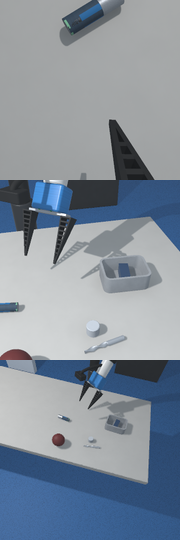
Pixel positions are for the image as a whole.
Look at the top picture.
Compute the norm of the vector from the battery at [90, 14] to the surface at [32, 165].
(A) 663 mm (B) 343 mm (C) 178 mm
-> C
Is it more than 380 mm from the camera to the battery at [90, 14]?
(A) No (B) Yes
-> A
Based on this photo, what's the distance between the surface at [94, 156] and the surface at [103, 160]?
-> 11 mm
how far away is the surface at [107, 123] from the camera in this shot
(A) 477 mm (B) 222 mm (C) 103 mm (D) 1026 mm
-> B
